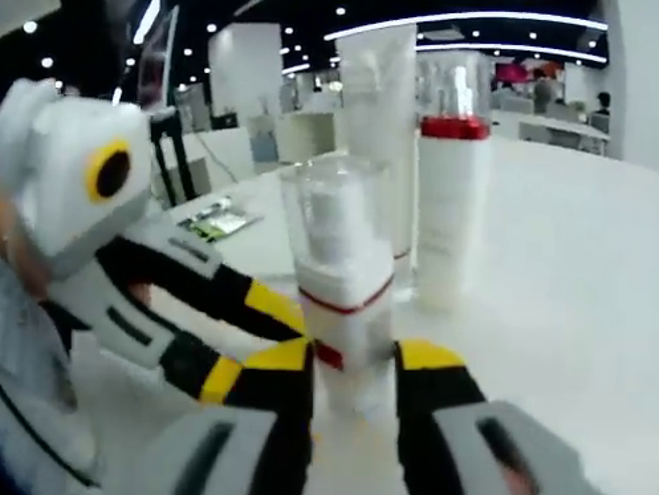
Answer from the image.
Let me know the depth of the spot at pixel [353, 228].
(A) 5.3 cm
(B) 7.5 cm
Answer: (B) 7.5 cm
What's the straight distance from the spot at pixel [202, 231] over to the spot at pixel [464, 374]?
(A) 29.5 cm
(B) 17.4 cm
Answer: (A) 29.5 cm
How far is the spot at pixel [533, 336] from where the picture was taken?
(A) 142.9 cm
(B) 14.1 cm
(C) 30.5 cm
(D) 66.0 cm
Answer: (B) 14.1 cm
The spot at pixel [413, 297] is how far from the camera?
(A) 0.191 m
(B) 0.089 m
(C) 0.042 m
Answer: (A) 0.191 m
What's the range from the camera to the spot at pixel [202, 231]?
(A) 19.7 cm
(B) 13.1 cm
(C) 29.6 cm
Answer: (C) 29.6 cm
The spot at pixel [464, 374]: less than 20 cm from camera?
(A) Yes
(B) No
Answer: (A) Yes
